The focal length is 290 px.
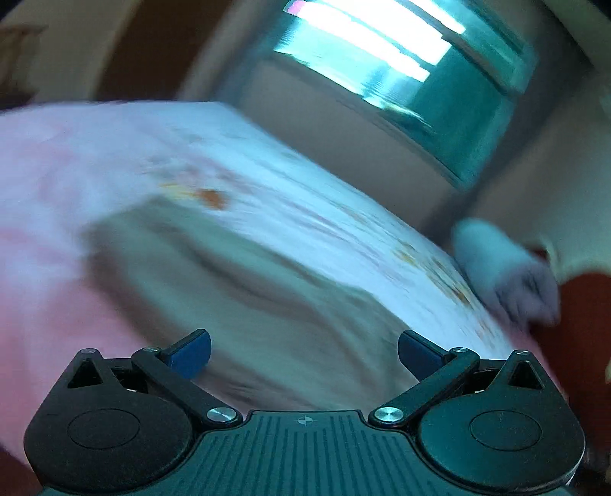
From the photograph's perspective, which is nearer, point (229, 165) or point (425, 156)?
point (229, 165)

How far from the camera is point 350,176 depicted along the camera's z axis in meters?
1.776

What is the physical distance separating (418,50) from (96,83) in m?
2.442

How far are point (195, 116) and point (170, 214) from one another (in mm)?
725

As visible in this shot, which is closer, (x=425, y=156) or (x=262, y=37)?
(x=262, y=37)

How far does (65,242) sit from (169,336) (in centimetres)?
14.1

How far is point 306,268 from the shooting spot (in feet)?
1.267

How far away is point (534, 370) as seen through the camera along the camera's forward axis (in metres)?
0.067

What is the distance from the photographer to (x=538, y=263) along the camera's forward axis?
88.1 cm

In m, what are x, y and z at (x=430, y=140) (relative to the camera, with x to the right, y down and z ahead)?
(0.919, -0.903, 1.789)

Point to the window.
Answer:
(385, 65)

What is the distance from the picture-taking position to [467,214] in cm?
176.3

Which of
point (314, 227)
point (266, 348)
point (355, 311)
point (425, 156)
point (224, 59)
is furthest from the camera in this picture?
point (425, 156)

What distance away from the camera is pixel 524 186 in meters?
1.648

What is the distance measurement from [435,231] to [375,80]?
1133 mm

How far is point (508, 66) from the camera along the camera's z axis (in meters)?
1.335

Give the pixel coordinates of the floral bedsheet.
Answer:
[290,190]

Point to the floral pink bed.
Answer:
(57,161)

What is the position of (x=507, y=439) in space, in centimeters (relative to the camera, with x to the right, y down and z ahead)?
(4.6, 4.0, 4.3)

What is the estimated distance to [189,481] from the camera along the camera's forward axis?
0.039 meters
